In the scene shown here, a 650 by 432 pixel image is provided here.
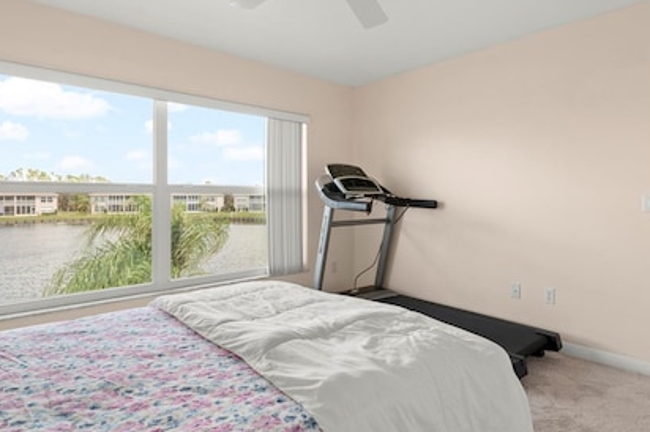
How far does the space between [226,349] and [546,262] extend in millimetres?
2434

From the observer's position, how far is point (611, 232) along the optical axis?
99.0 inches

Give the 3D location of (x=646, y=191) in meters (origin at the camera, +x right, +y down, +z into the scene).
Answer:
(2.01, -0.15, 2.34)

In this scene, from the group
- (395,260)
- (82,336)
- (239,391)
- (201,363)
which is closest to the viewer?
(239,391)

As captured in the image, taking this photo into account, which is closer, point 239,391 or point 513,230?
point 239,391

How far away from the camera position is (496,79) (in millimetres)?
3112

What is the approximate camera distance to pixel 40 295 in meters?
2.99

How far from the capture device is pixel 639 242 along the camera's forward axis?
93.9 inches

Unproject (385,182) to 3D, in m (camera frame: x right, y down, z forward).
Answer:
(0.65, -0.36, 4.15)

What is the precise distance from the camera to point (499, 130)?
312 centimetres

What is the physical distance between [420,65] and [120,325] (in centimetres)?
316

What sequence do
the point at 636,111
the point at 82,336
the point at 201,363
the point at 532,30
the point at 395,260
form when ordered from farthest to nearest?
1. the point at 395,260
2. the point at 532,30
3. the point at 636,111
4. the point at 82,336
5. the point at 201,363

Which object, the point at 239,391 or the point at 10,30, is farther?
the point at 10,30

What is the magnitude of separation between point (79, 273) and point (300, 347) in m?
2.48

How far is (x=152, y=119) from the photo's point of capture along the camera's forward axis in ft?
10.9

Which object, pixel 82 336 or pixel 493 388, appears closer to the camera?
pixel 493 388

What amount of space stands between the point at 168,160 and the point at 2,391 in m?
2.40

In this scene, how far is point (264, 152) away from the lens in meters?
3.93

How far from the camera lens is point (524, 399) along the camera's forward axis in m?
1.35

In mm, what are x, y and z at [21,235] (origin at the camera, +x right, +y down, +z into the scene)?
(-1955, 114, 2932)

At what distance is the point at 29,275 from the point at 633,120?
4.06m

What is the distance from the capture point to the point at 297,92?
157 inches

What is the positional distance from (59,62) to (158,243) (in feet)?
4.62
